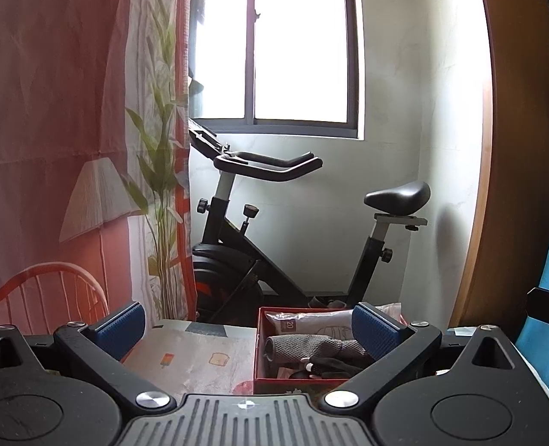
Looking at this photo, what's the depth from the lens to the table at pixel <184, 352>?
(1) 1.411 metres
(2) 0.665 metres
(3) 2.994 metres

(2)

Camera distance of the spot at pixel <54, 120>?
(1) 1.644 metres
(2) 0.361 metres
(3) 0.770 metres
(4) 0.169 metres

(2)

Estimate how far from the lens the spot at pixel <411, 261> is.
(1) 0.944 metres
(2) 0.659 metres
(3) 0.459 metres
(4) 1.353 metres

(4)

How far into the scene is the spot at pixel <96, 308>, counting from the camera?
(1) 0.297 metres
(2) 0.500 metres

(2)

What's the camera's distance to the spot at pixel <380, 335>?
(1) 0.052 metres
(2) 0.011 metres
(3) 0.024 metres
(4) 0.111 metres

(4)

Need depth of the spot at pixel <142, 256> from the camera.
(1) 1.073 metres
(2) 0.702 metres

(2)

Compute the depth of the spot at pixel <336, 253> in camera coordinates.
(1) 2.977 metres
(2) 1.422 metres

(2)

